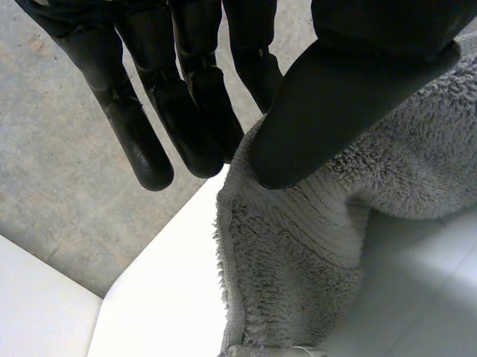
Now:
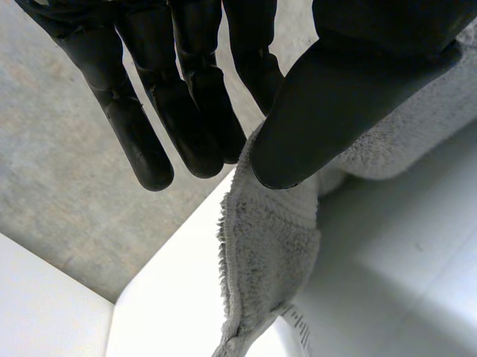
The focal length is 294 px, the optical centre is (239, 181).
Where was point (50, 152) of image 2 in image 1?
[33, 136]
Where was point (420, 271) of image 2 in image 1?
[444, 248]
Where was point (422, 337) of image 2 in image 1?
[451, 330]
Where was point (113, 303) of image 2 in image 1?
[101, 297]
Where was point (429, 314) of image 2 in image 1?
[459, 300]
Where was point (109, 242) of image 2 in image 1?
[98, 233]
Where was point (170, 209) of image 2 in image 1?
[162, 198]
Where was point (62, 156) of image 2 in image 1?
[46, 140]
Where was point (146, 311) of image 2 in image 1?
[132, 305]
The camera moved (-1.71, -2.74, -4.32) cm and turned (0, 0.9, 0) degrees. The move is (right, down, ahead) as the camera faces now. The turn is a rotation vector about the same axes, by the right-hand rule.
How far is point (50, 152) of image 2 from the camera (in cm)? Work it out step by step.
Same point in image 1: (33, 136)
Lens distortion: small
Without the rotation = (33, 136) rotated by (0, -0.9, 0) degrees = (26, 135)
Shift in x = 26 − 50 = -24 px
Pixels from centre = 26 − 239 = -213 px
Depth = (focal length × move right − pixels from centre × move ahead) ÷ shift = (294 × (-1.71) − (-213) × (-4.32)) ÷ (-24) = (-502.74 − 920.16) ÷ (-24) = -1422.9 ÷ (-24) = 59.3 cm
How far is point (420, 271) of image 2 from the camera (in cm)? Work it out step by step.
Same point in image 1: (444, 248)
Lens distortion: small
Without the rotation = (444, 248) rotated by (0, -0.9, 0) degrees = (437, 247)
Shift in y = 247 − 271 = -24 px
Pixels from centre = 247 − 181 = 66 px
Depth = (focal length × move down − pixels from centre × move ahead) ÷ shift = (294 × (-2.74) − 66 × (-4.32)) ÷ (-24) = (-805.56 − (-285.12)) ÷ (-24) = -520.44 ÷ (-24) = 21.7 cm
